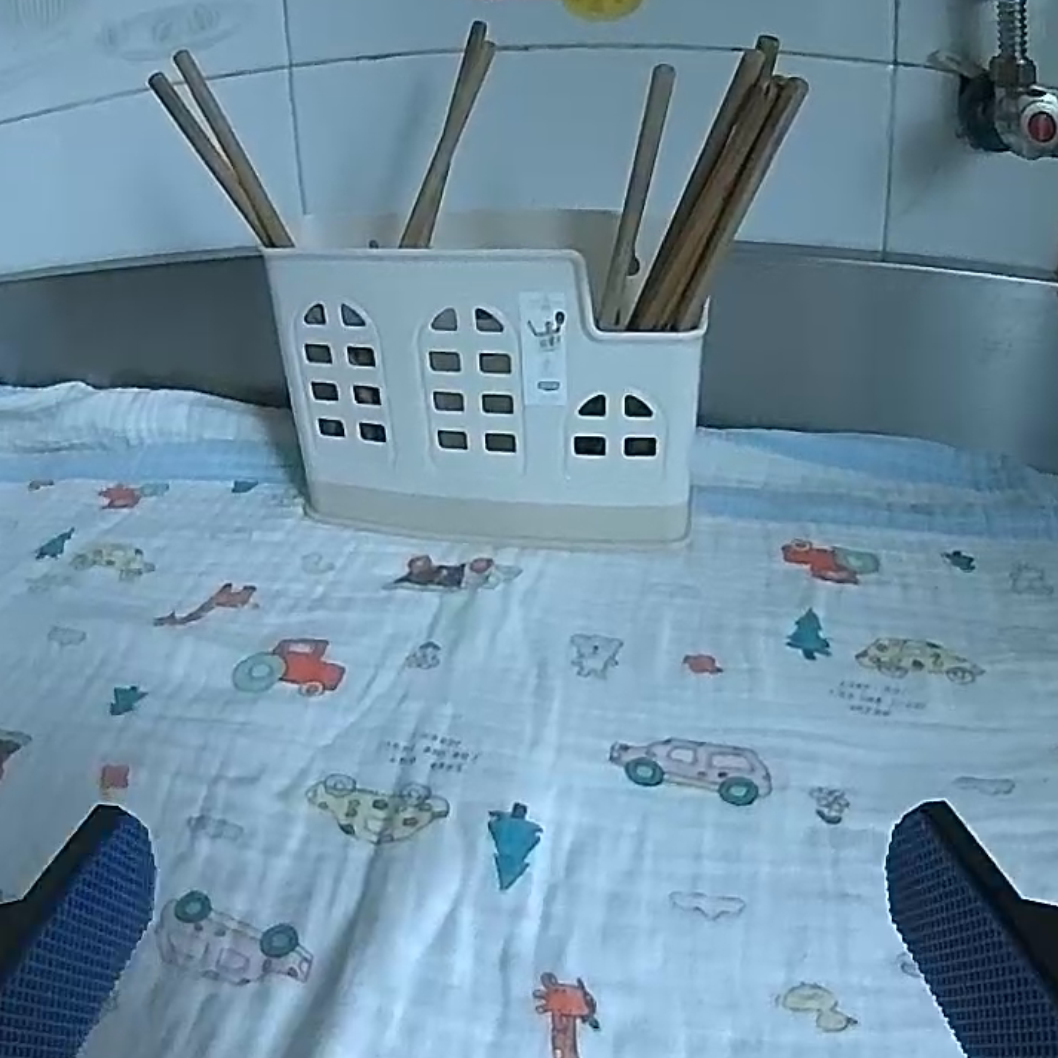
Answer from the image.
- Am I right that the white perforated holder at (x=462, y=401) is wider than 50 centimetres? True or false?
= false
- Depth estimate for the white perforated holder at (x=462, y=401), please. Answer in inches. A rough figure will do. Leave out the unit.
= 16
